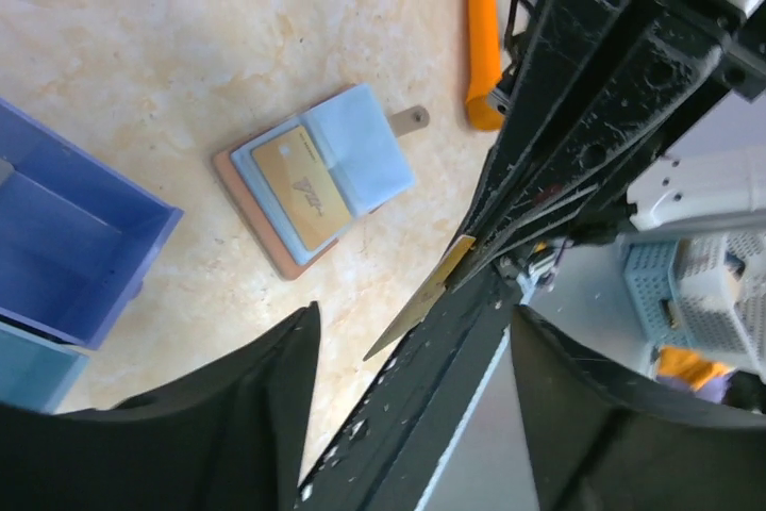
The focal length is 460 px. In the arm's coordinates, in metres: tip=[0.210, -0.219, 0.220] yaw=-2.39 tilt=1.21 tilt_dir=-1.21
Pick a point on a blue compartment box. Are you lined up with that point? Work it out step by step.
Blue compartment box: pixel (63, 229)
Spot straight below the gripper: (184, 326)
Offset right in the picture ≈ -0.071 m
Offset up in the picture ≈ 0.051 m
Picture right, in the arm's axes = (cos(yaw), sin(yaw)) = (cos(-2.39), sin(-2.39)) = (-0.731, -0.683)
Picture up, in the arm's axes = (-sin(yaw), cos(yaw)) = (0.683, -0.731)
Move = offset right · picture right + offset up · picture up = -0.071 · (-0.731, -0.683) + 0.051 · (0.683, -0.731) = (0.087, 0.011) m
Goal = tip + move = (0.210, -0.219) + (0.087, 0.011) = (0.297, -0.208) m
Distance to move = √(0.087² + 0.011²) = 0.088 m
Lined up (within 0.02 m)? 0.088 ≥ 0.02, so no
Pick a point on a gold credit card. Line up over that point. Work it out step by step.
Gold credit card: pixel (430, 292)
Spot straight below the gripper: (184, 326)
Offset right in the picture ≈ 0.038 m
Offset up in the picture ≈ 0.013 m
Picture right, in the arm's axes = (cos(yaw), sin(yaw)) = (cos(-2.39), sin(-2.39)) = (-0.731, -0.683)
Picture up, in the arm's axes = (-sin(yaw), cos(yaw)) = (0.683, -0.731)
Move = offset right · picture right + offset up · picture up = 0.038 · (-0.731, -0.683) + 0.013 · (0.683, -0.731) = (-0.019, -0.035) m
Goal = tip + move = (0.210, -0.219) + (-0.019, -0.035) = (0.191, -0.254) m
Distance to move = √((-0.019)² + (-0.035)²) = 0.040 m
Lined up to begin with (within 0.02 m)? 0.040 ≥ 0.02, so no
